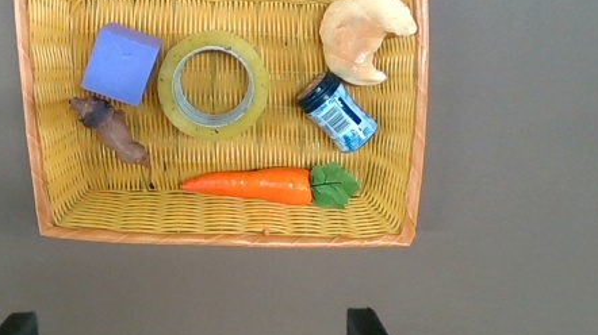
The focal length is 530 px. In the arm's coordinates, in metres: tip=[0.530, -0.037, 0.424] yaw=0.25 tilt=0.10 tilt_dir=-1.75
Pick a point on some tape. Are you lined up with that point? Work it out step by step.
Tape: pixel (194, 122)
Spot straight below the gripper: (230, 104)
Offset right in the image ≈ -0.036 m
Offset up in the image ≈ -0.011 m
Image right, in the arm's axes = (cos(yaw), sin(yaw)) = (cos(0.25), sin(0.25)) = (0.969, 0.247)
Image up, in the arm's axes = (-sin(yaw), cos(yaw)) = (-0.247, 0.969)
Move = offset right · image right + offset up · image up = -0.036 · (0.969, 0.247) + (-0.011) · (-0.247, 0.969) = (-0.032, -0.020) m
Target = tip + move = (0.530, -0.037) + (-0.032, -0.020) = (0.498, -0.057) m
Distance to move = √((-0.032)² + (-0.020)²) = 0.038 m
Lined up (within 0.02 m)? 0.038 ≥ 0.02, so no
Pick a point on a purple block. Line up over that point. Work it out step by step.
Purple block: pixel (125, 52)
Spot straight below the gripper: (230, 104)
Offset right in the image ≈ -0.100 m
Offset up in the image ≈ 0.062 m
Image right, in the arm's axes = (cos(yaw), sin(yaw)) = (cos(0.25), sin(0.25)) = (0.969, 0.247)
Image up, in the arm's axes = (-sin(yaw), cos(yaw)) = (-0.247, 0.969)
Move = offset right · image right + offset up · image up = -0.100 · (0.969, 0.247) + 0.062 · (-0.247, 0.969) = (-0.112, 0.035) m
Target = tip + move = (0.530, -0.037) + (-0.112, 0.035) = (0.418, -0.002) m
Distance to move = √((-0.112)² + 0.035²) = 0.117 m
Lined up before the move (within 0.02 m)? 0.117 ≥ 0.02, so no
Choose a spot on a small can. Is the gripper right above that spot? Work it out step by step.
Small can: pixel (326, 101)
Spot straight below the gripper: (230, 104)
Offset right in the image ≈ 0.099 m
Offset up in the image ≈ 0.009 m
Image right, in the arm's axes = (cos(yaw), sin(yaw)) = (cos(0.25), sin(0.25)) = (0.969, 0.247)
Image up, in the arm's axes = (-sin(yaw), cos(yaw)) = (-0.247, 0.969)
Move = offset right · image right + offset up · image up = 0.099 · (0.969, 0.247) + 0.009 · (-0.247, 0.969) = (0.094, 0.033) m
Target = tip + move = (0.530, -0.037) + (0.094, 0.033) = (0.624, -0.004) m
Distance to move = √(0.094² + 0.033²) = 0.100 m
Lined up (within 0.02 m)? 0.100 ≥ 0.02, so no
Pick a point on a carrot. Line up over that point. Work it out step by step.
Carrot: pixel (326, 185)
Spot straight below the gripper: (230, 104)
Offset right in the image ≈ 0.103 m
Offset up in the image ≈ -0.083 m
Image right, in the arm's axes = (cos(yaw), sin(yaw)) = (cos(0.25), sin(0.25)) = (0.969, 0.247)
Image up, in the arm's axes = (-sin(yaw), cos(yaw)) = (-0.247, 0.969)
Move = offset right · image right + offset up · image up = 0.103 · (0.969, 0.247) + (-0.083) · (-0.247, 0.969) = (0.120, -0.055) m
Target = tip + move = (0.530, -0.037) + (0.120, -0.055) = (0.650, -0.092) m
Distance to move = √(0.120² + (-0.055)²) = 0.132 m
Lined up before the move (within 0.02 m)? 0.132 ≥ 0.02, so no
